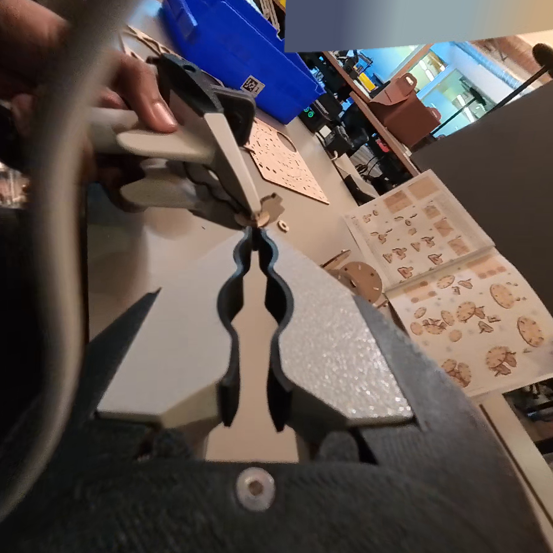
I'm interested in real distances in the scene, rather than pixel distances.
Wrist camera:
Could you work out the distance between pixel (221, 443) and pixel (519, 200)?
around 22.7 inches
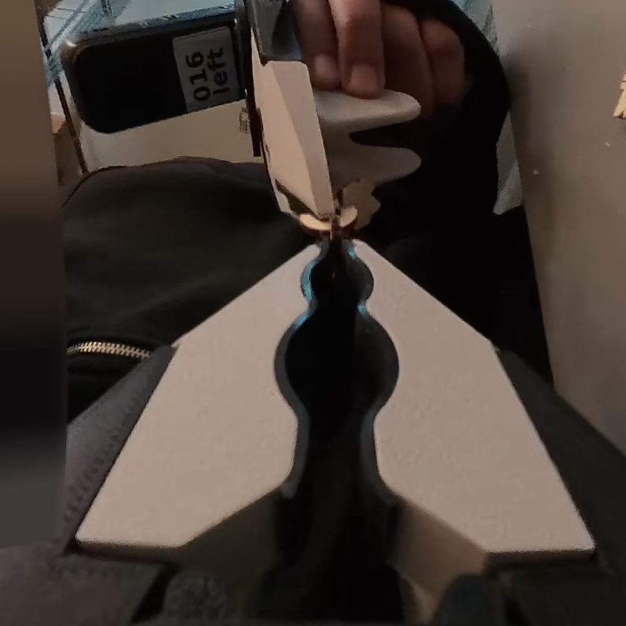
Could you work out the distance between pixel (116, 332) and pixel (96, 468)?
around 9.6 inches
